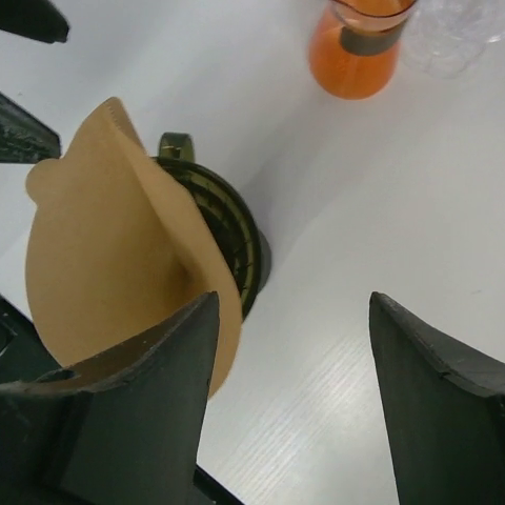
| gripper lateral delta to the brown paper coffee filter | 7.7cm to the left |
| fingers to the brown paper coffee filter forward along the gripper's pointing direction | 3.8cm |
